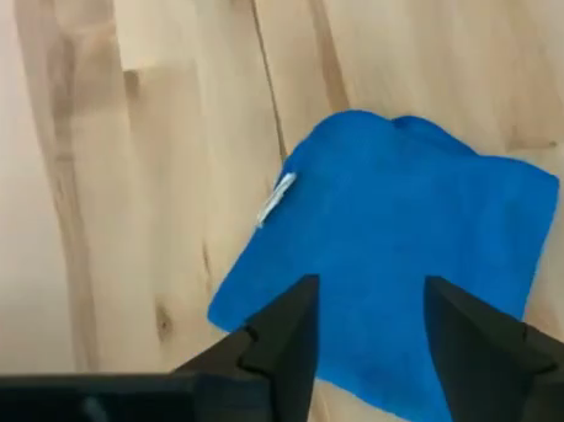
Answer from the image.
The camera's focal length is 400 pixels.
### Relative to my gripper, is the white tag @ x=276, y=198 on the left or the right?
left

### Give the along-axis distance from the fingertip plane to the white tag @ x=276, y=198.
11.6cm

